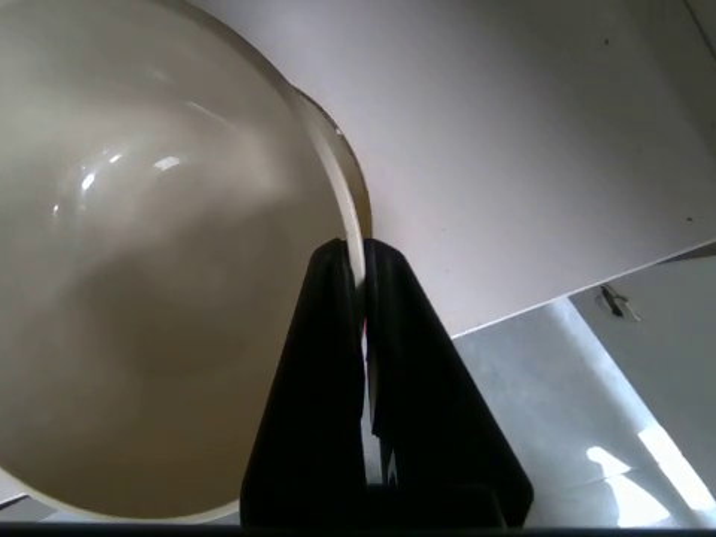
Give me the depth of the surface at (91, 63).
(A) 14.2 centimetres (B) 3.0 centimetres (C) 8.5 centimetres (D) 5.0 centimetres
A

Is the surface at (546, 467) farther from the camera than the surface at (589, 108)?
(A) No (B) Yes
B

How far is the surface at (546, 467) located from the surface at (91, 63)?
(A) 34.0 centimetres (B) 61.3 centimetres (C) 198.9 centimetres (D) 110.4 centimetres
B

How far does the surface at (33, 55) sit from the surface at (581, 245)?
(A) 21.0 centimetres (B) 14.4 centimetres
A

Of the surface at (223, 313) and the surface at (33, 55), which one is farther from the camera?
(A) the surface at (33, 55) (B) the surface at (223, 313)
B

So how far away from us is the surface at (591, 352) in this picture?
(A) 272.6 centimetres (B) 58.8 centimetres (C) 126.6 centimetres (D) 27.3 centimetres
B

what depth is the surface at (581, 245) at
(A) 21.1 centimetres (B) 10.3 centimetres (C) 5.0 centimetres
A

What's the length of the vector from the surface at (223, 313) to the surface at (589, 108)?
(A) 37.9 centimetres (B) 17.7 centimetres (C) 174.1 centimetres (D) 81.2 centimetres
B

